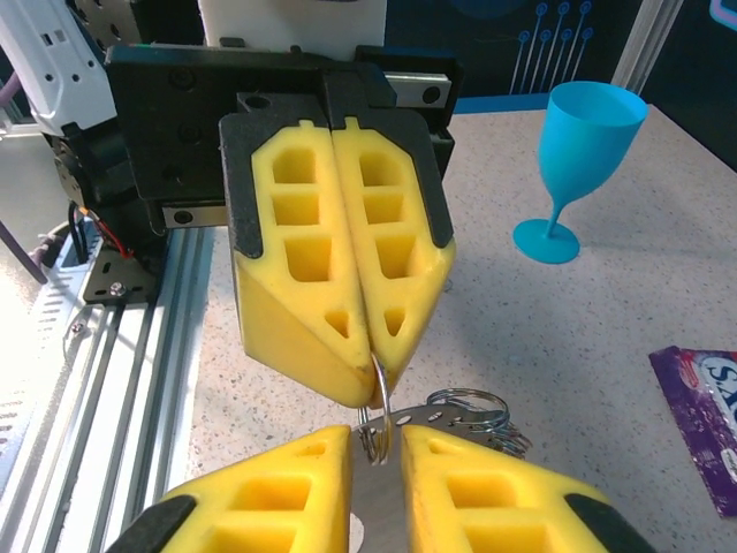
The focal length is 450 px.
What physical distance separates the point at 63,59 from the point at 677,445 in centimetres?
57.3

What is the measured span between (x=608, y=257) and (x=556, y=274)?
0.072m

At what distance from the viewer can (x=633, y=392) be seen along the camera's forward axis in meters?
0.386

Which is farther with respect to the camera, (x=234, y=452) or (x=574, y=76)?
(x=574, y=76)

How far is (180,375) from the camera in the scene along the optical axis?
0.393 m

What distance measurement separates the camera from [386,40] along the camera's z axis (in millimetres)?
696

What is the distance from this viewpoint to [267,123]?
0.109 meters

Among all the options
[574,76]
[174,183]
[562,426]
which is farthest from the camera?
[574,76]

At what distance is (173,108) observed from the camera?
0.118m

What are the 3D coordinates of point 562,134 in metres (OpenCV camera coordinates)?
(0.168, -0.129, 0.392)

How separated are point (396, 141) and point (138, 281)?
16.34 inches

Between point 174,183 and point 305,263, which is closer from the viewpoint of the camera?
point 305,263

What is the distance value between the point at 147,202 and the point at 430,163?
8.9 cm

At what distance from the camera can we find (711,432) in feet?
1.131

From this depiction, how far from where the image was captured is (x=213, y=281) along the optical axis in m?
0.467

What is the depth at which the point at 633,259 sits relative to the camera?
499 millimetres

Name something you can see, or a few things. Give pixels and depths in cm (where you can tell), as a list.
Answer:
- blue goblet (582, 150): 39.0 cm
- keyring (375, 424)

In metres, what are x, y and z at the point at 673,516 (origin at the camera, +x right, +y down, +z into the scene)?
(0.216, 0.168, 0.318)
